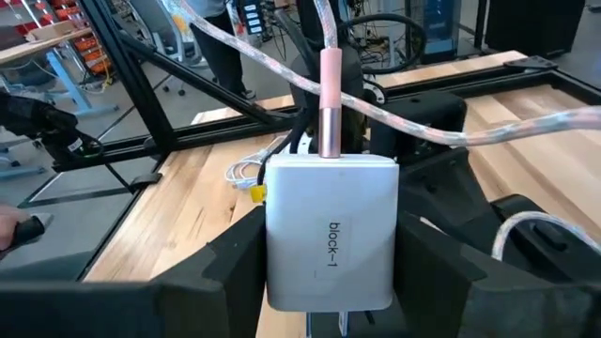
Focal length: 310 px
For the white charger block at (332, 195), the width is 3.7cm.
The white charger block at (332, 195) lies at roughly 8.5cm from the camera.
